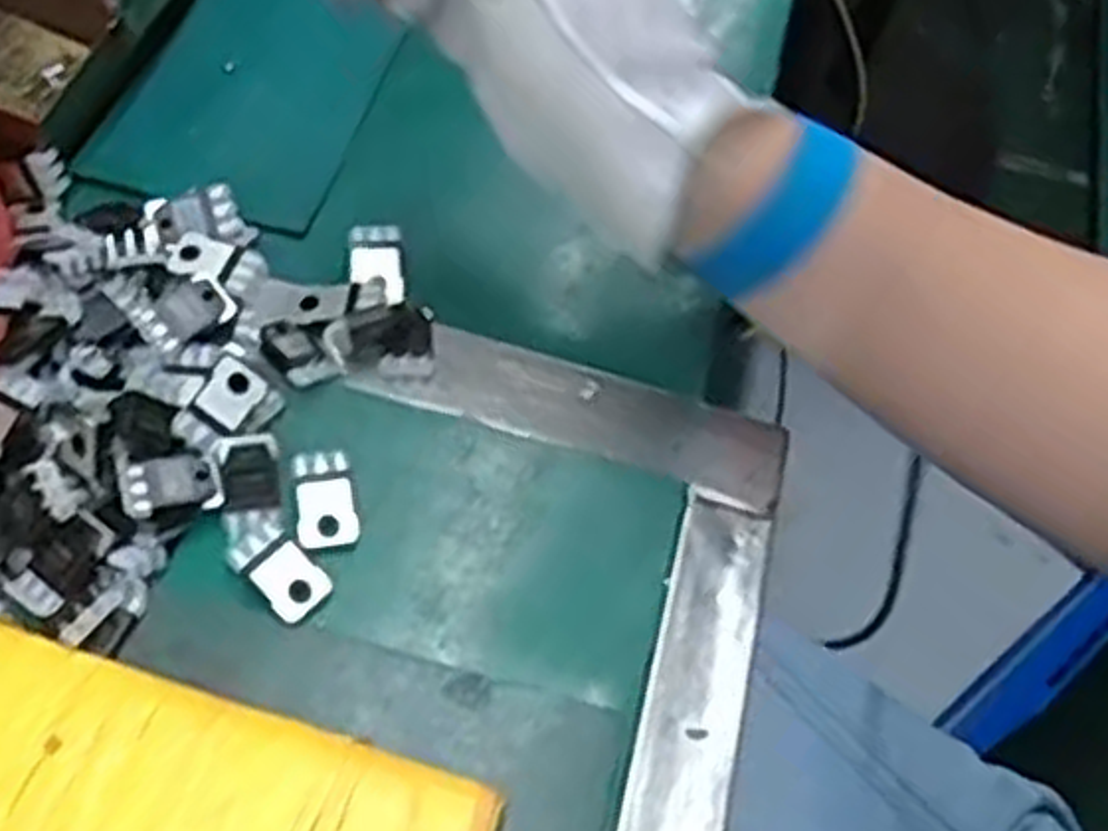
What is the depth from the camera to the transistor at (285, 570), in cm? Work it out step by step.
Edges: (232, 519), (315, 612)
Real size across the view ≈ 3.3 cm
Size in pixels = √((315 − 232)² + (612 − 519)²) = 125 px
Focal length ≈ 1270 px
Depth = focal length × real size ÷ size in pixels = 1270 × 3.3 ÷ 125 = 33.5 cm
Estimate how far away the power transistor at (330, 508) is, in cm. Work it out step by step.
Edges: (321, 452), (329, 552)
Real size across the view ≈ 2.8 cm
Size in pixels = √((329 − 321)² + (552 − 452)²) = 100 px
Depth = focal length × real size ÷ size in pixels = 1270 × 2.8 ÷ 100 = 35.6 cm
